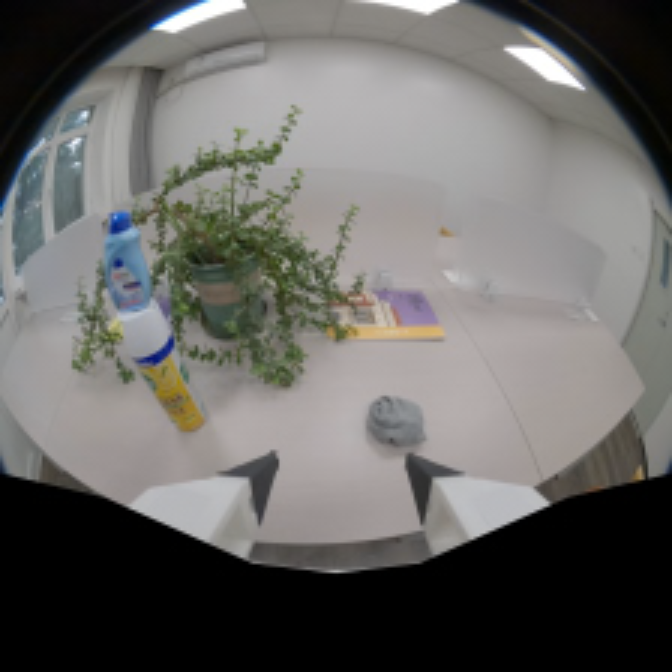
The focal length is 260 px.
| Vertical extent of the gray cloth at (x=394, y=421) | 4.6 cm |
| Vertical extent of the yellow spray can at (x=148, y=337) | 21.0 cm |
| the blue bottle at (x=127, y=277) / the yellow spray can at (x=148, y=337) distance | 7.1 cm |
